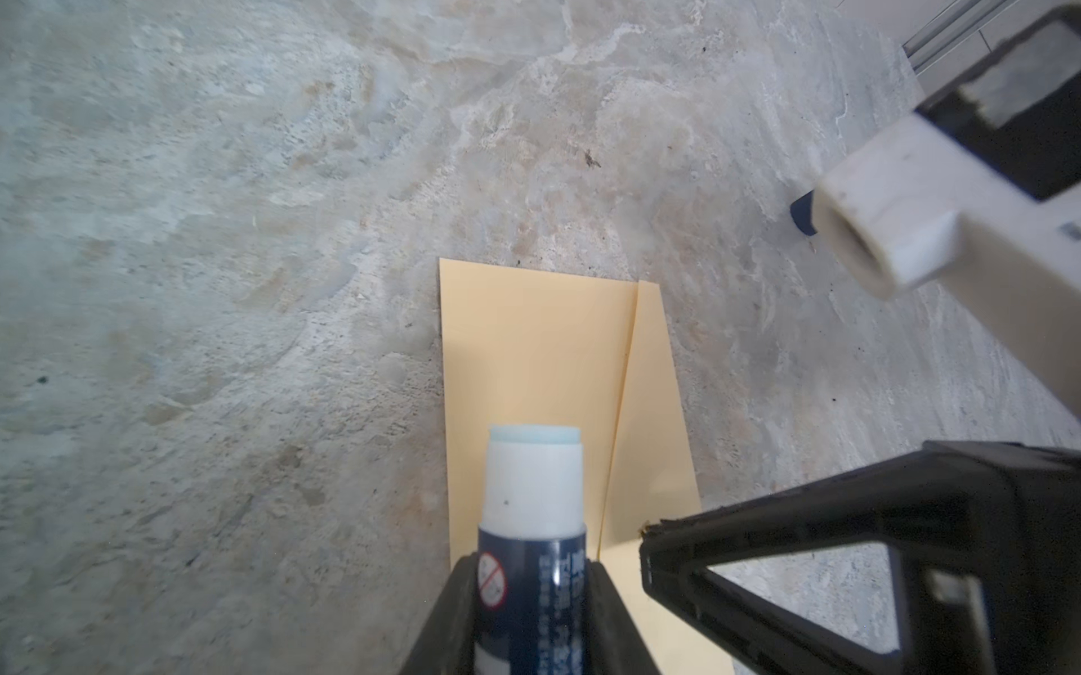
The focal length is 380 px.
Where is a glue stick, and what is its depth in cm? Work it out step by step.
Pixel: (531, 540)
Endpoints: (478, 549), (585, 551)
Span in the image = √((585 − 478)² + (551 − 549)²) = 107 px
True span ≈ 2.3 cm
Depth = focal length × true span ÷ span in the image = 380 × 2.3 ÷ 107 = 8.2 cm
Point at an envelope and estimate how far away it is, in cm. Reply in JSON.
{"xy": [557, 350], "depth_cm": 15.9}
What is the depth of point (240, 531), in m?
0.105
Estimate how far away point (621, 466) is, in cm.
15.5
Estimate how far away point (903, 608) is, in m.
0.078
